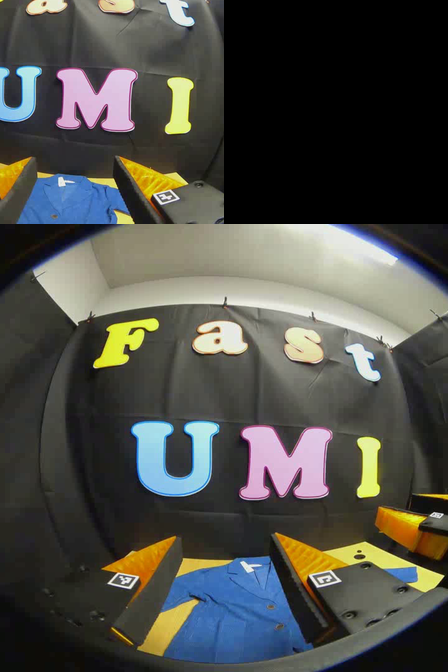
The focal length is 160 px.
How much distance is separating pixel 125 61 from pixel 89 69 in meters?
0.17

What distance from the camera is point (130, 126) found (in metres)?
0.72

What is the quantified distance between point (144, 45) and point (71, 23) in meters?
0.39

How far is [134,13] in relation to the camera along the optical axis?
685 mm

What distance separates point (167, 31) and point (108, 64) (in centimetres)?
42.9

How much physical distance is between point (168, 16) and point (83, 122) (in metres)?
0.84

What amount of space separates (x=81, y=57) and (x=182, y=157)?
0.82 metres

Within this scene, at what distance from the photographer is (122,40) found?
68.4cm

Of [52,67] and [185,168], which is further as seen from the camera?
[185,168]

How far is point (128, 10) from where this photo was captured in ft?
2.24

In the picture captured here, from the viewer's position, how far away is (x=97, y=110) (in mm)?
696

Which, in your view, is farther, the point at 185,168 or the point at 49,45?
the point at 185,168

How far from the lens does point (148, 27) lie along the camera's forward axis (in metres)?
0.70

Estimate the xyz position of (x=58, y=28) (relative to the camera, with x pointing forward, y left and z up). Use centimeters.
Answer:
(63.0, 25.1, 47.5)

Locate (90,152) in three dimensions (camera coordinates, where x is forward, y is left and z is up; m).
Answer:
(0.737, 0.098, -0.225)

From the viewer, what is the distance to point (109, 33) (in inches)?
26.40

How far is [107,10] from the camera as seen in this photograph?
66.6 centimetres

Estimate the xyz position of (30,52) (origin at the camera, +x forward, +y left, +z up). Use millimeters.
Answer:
(632, 394, 334)

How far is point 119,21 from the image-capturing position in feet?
2.22

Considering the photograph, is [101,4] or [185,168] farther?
[185,168]

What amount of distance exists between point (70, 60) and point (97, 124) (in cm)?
36.4
